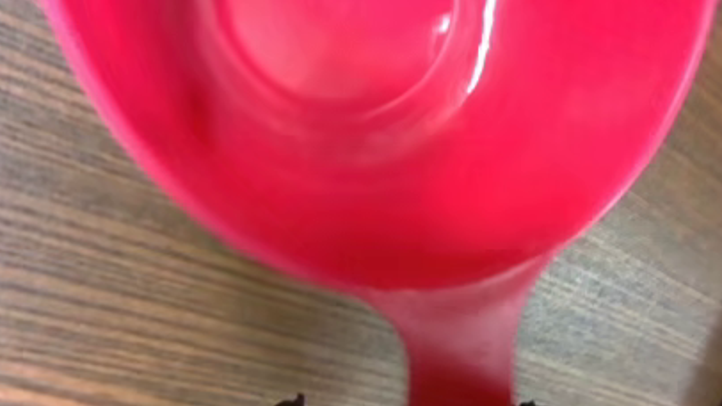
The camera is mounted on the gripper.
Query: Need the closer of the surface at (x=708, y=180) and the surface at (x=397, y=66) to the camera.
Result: The surface at (x=397, y=66)
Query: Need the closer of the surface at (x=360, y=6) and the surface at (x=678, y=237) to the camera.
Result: The surface at (x=360, y=6)
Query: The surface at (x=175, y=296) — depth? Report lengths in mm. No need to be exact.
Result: About 114 mm
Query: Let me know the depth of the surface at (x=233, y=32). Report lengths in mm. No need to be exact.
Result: About 104 mm
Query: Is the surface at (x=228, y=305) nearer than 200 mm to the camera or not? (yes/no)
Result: Yes
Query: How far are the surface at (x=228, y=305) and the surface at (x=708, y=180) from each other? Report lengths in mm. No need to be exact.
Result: About 131 mm
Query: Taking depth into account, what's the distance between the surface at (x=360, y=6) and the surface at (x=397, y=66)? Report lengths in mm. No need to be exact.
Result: About 13 mm
